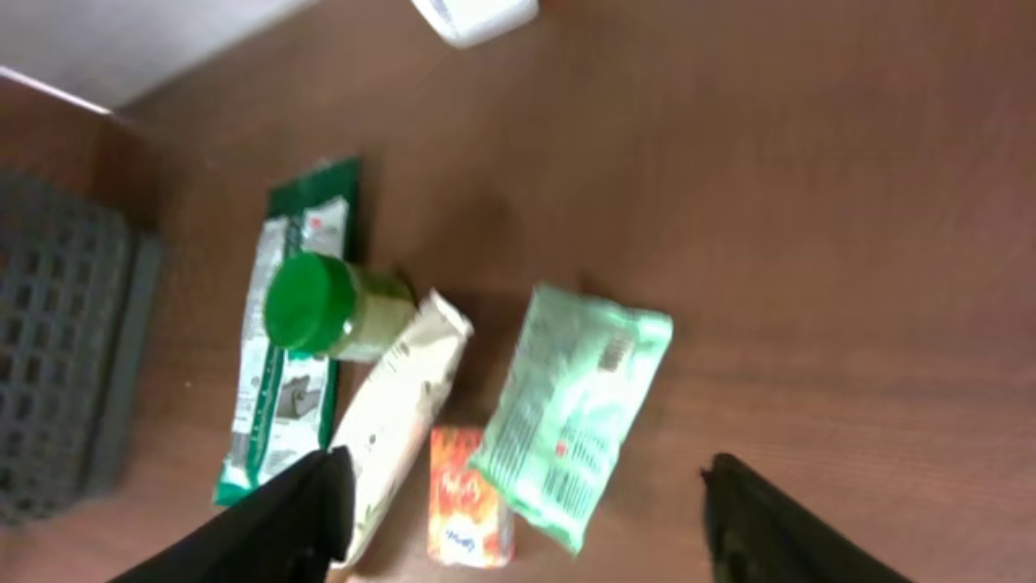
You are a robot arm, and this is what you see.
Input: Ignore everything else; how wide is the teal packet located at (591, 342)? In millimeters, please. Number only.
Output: 69
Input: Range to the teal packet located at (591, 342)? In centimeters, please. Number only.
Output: 28.7
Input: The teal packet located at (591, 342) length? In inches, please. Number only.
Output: 4.9
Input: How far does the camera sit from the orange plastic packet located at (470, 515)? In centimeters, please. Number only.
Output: 30.4
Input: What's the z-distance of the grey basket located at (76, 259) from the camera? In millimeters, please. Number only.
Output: 576
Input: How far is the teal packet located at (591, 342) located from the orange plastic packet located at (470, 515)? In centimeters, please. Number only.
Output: 12.4
